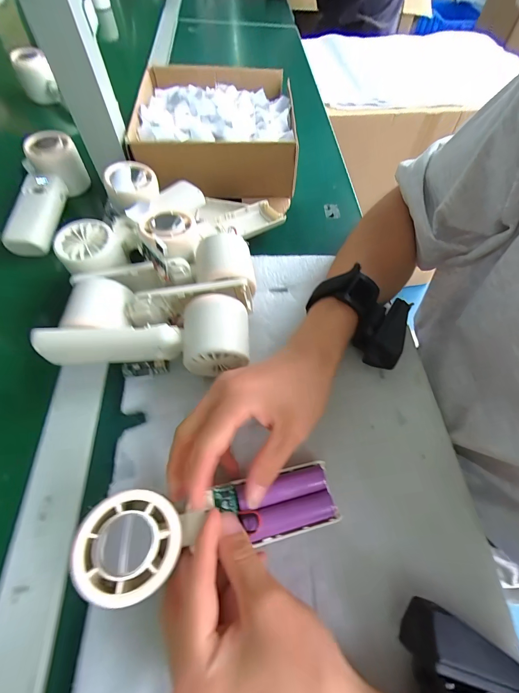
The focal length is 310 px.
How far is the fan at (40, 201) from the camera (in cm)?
36.9
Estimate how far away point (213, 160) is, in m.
0.400
